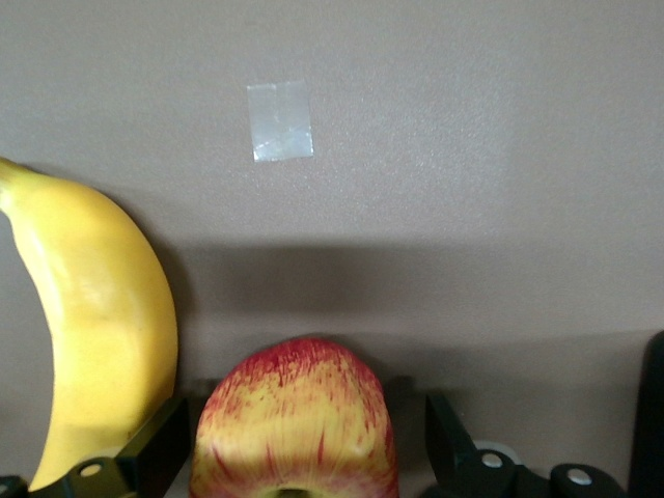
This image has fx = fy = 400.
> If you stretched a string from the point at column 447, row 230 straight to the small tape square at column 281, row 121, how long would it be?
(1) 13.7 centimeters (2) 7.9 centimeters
2
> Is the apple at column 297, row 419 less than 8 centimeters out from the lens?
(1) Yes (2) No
2
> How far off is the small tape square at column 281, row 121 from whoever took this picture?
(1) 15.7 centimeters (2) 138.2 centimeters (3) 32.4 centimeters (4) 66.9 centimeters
1
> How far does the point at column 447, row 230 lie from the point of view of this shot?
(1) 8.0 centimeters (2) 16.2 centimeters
2
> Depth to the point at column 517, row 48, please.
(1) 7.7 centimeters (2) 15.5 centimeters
2
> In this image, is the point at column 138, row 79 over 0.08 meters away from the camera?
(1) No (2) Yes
2
